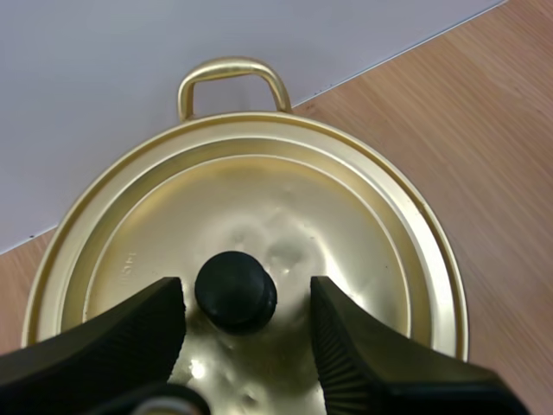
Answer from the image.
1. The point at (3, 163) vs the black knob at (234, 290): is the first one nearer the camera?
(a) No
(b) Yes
a
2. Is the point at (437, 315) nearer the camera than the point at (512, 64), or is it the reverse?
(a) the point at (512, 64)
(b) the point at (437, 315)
b
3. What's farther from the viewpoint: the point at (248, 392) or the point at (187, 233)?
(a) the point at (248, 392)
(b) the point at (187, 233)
b
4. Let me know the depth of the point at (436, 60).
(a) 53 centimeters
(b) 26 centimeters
b
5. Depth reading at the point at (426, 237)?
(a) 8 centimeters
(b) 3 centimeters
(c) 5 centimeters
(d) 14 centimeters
d
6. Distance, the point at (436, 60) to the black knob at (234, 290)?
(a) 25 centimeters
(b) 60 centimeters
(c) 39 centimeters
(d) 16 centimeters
a
